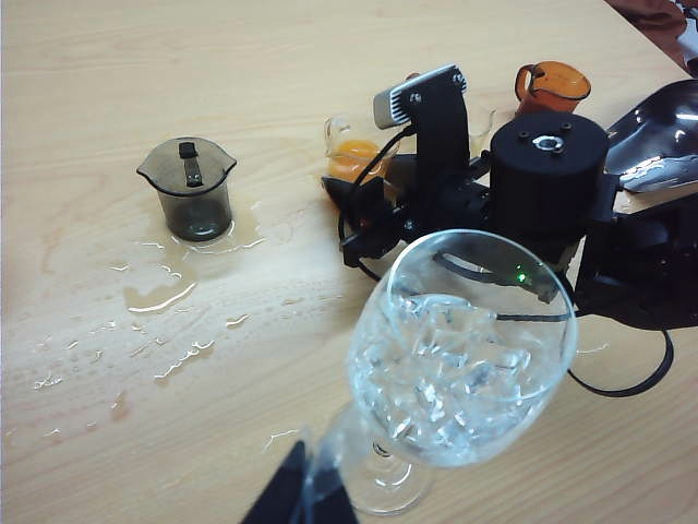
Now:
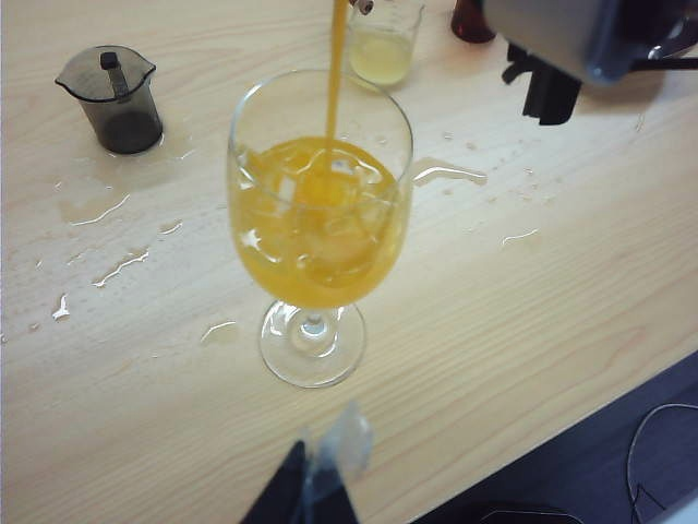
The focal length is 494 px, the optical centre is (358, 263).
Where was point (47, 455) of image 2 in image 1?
out of view
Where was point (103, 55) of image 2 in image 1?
[181, 144]
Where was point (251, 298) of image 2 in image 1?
[314, 406]
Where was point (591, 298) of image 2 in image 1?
[670, 426]
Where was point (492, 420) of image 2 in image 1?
out of view
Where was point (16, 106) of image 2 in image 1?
[86, 184]
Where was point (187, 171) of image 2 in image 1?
[253, 263]
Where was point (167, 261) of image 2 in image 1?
[231, 359]
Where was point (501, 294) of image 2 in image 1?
[576, 416]
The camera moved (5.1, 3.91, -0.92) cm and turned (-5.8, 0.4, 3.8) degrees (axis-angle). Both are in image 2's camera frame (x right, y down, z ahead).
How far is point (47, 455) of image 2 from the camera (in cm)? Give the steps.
In image 1: out of view, so can't triangulate
Depth by eye ≈ 29.5 cm
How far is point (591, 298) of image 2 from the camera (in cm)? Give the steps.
In image 1: (670, 426)
Lens distortion: small
Corrected for the turn = (670, 426) rotated by (5.8, -0.4, -3.8) degrees = (666, 352)
Shift in x = 666 - 591 = 75 px
Pixels from centre = 666 - 358 = 308 px
Depth = (focal length × move right - pixels from centre × move ahead) / shift = (494 × 5.1 - 308 × (-0.92)) / 75 = (2519.4 - (-283.36)) / 75 = 2802.76 / 75 = 37.4 cm
